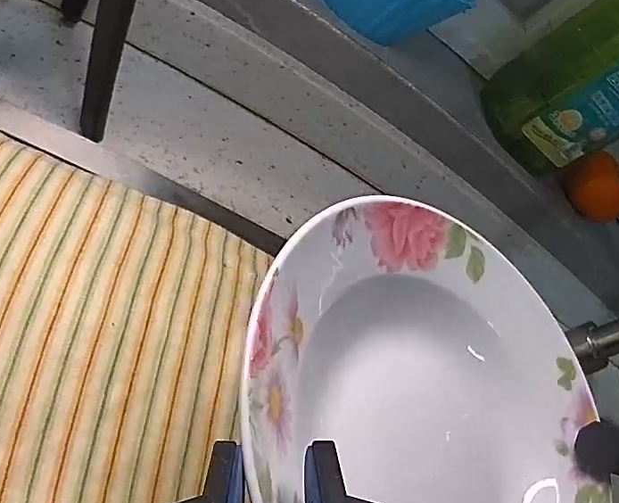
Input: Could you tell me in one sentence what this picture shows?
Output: A white dish with a floral rim is near the gripper's tips, beside a striped cloth, with a green bottle and a blue item in the background.
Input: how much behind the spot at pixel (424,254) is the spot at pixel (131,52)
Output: 5.1 in.
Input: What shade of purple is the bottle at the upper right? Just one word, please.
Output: Green
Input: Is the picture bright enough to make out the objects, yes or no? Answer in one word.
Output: Yes
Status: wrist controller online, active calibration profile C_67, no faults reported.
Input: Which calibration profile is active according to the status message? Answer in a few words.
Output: Profile C_67
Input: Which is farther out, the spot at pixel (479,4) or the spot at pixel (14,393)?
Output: It would be the spot at pixel (479,4).
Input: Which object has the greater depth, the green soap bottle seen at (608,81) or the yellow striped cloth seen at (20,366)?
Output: The green soap bottle, it's more distant.
